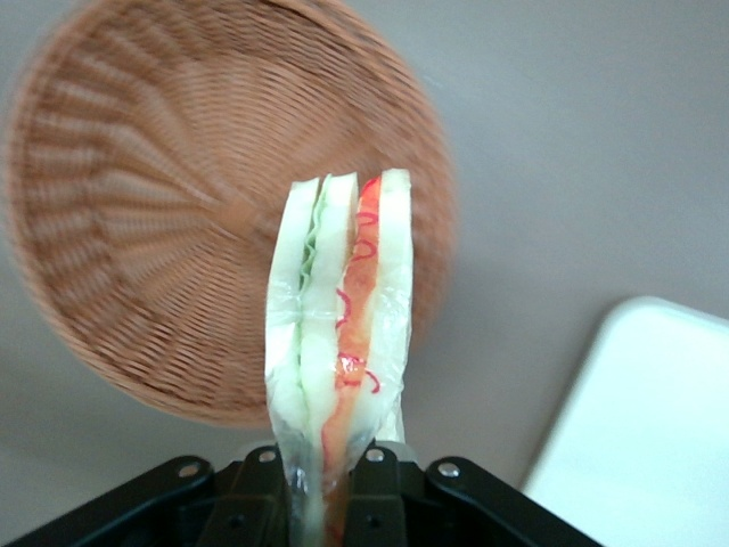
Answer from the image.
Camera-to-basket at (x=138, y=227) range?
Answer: Relative to the camera, the basket at (x=138, y=227) sits at a depth of 0.332 meters.
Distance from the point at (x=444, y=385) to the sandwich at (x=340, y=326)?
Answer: The 3D distance between the sandwich at (x=340, y=326) and the point at (x=444, y=385) comes to 0.244 meters.
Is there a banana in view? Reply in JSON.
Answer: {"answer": "no"}
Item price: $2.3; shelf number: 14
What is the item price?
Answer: The item price is $2.3.
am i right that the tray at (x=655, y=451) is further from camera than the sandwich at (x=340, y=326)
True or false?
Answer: true
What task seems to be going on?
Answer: Picking or placing a wrapped item
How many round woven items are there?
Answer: There is one round woven item.
